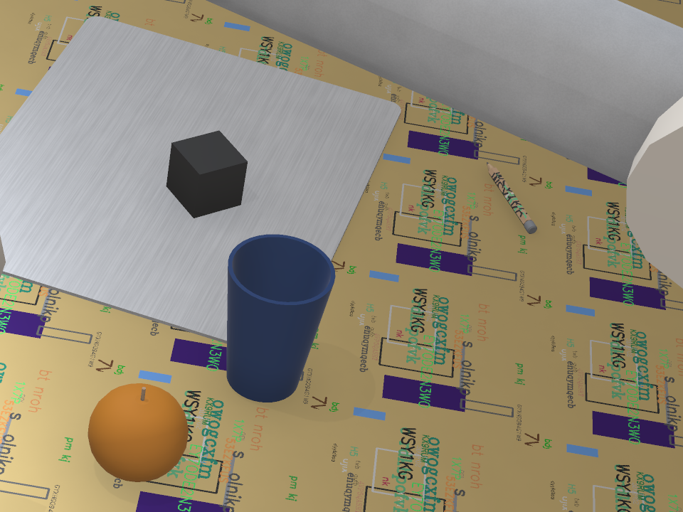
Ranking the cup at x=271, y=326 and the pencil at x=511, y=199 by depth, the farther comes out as the pencil.
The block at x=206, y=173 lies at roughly 1.5 m from the camera.
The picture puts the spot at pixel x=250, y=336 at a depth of 1.3 m.
